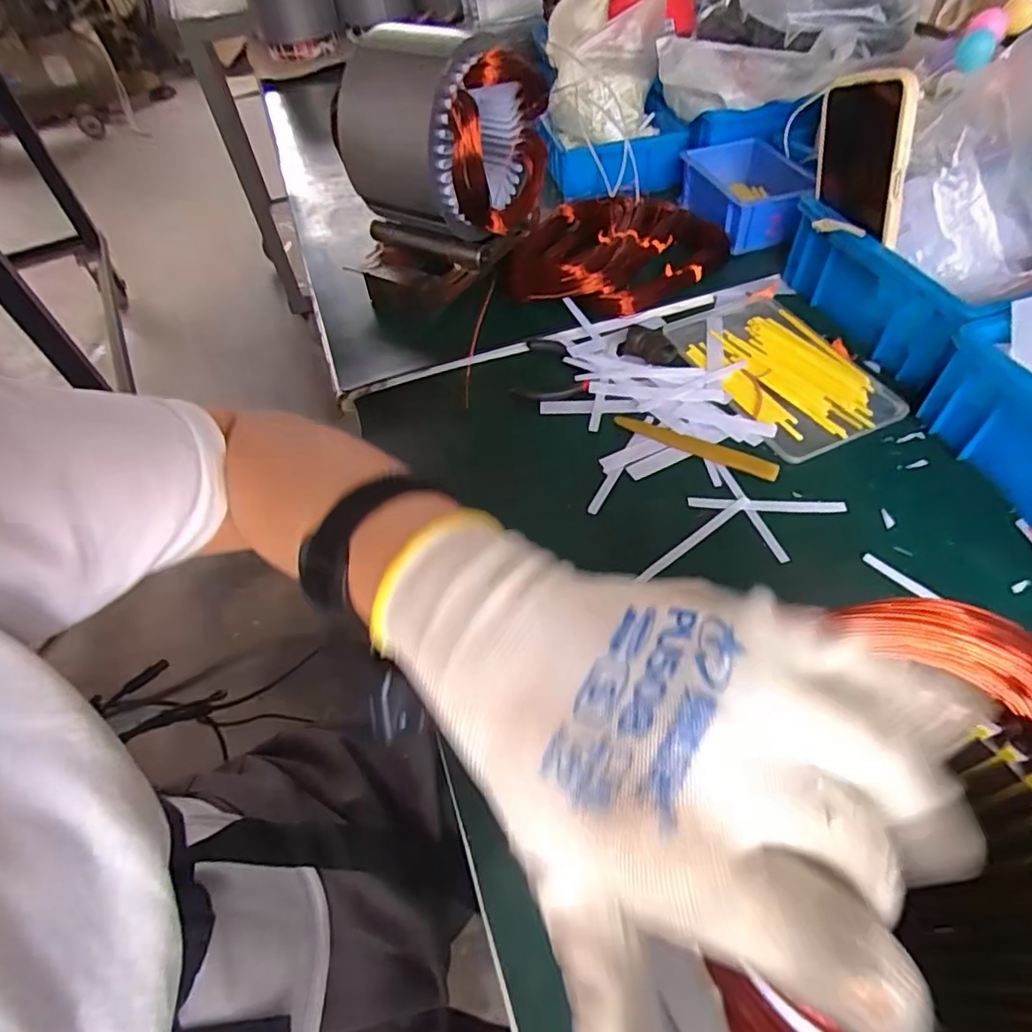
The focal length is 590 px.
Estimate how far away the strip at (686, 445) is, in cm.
46.1
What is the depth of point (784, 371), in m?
0.50
